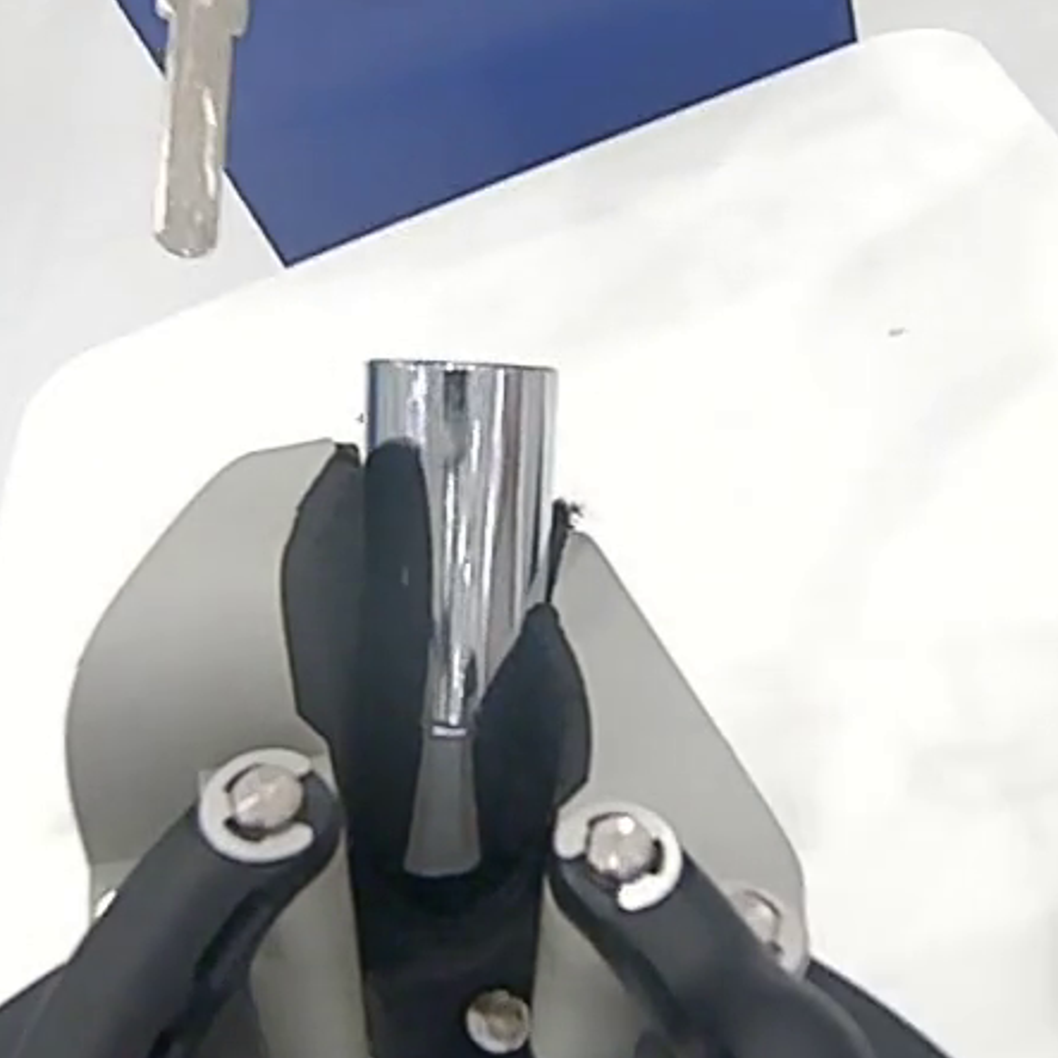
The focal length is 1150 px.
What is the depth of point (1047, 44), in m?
1.488
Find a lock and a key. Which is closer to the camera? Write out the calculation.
Lock: at (466, 474), depth: about 10.9 cm
Key: at (187, 108), depth: about 13.3 cm
Depths: 10.9 < 13.3
Answer: lock
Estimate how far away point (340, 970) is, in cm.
8.7
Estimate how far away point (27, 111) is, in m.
2.643
